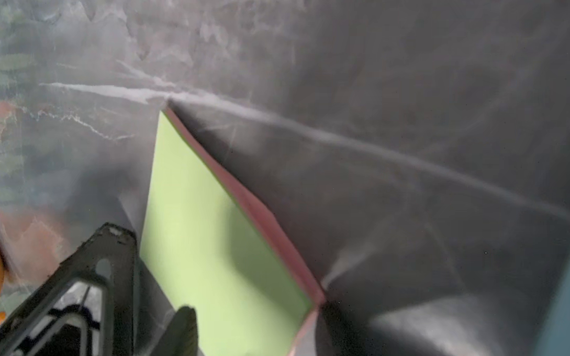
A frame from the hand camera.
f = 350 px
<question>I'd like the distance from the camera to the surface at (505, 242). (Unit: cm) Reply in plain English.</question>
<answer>The distance between the lens and the surface at (505, 242) is 7.2 centimeters.</answer>
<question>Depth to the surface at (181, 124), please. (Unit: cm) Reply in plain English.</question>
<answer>The z-distance from the camera to the surface at (181, 124) is 11.8 centimeters.</answer>
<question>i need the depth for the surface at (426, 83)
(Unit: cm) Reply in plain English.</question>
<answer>The estimated depth of the surface at (426, 83) from the camera is 7.0 centimeters.</answer>
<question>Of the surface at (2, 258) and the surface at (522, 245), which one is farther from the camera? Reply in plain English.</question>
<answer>Given the surface at (522, 245) and the surface at (2, 258), the farther one from the lens is the surface at (2, 258).</answer>
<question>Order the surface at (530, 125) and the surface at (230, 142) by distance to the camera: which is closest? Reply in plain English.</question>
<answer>Looking at the surface at (530, 125) and the surface at (230, 142), the camera sits closer to the surface at (530, 125).</answer>
